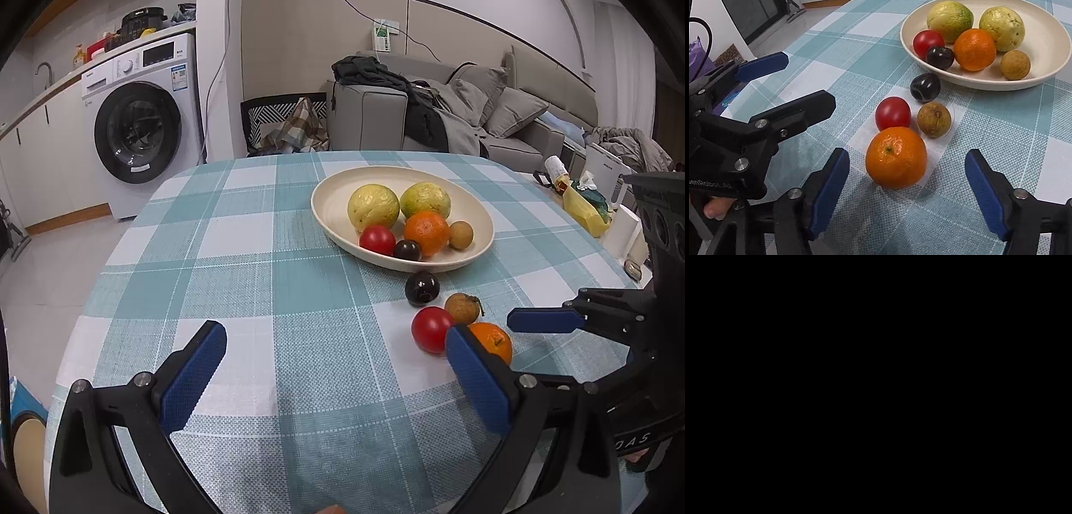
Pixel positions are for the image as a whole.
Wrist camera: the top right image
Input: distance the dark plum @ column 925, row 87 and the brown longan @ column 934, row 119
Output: It comes to 3.6cm.
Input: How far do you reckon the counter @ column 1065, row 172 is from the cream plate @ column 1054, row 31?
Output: It comes to 16.9cm.
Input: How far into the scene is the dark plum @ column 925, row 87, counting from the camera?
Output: Close to 16.8cm.
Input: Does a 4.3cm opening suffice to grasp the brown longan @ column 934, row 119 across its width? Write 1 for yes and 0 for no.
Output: 1
